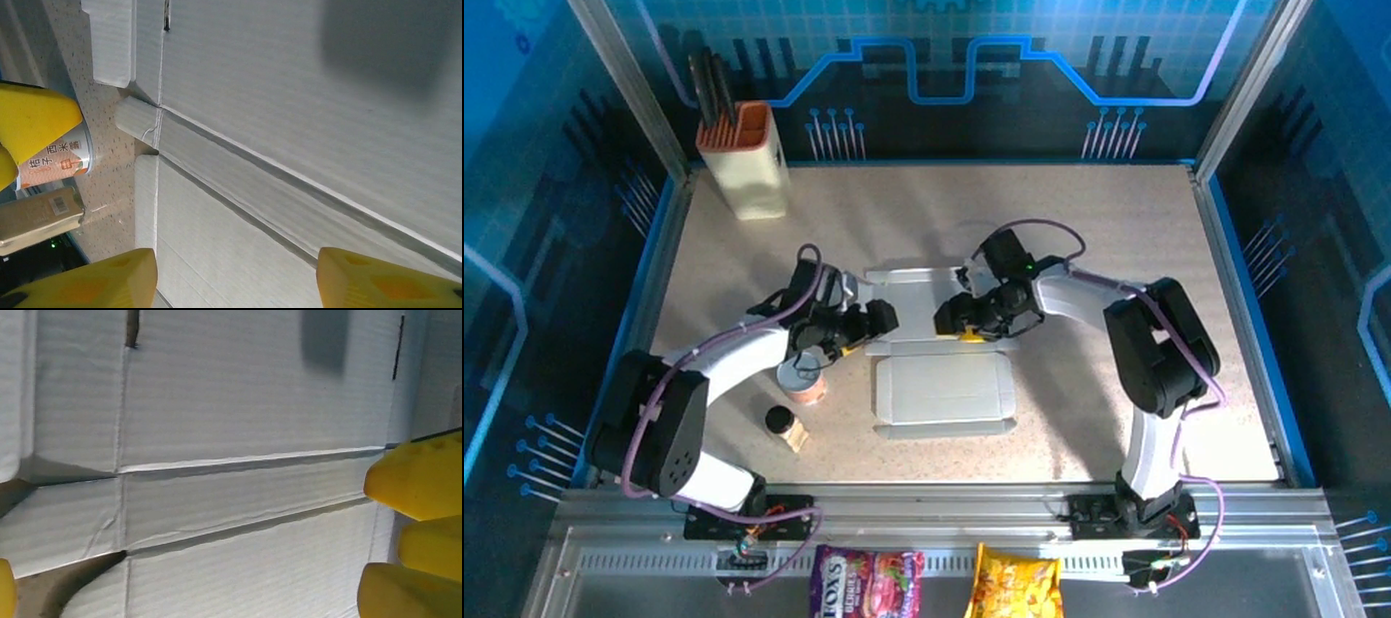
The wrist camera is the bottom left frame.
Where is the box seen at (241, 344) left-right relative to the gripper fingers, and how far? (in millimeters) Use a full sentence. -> The lateral move that lines the hand up with the box seen at (241, 344) is 24 millimeters to the right.
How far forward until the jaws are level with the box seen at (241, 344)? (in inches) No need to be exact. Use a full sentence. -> The fingertips would draw even with the box seen at (241, 344) after a forward move of 4 inches.
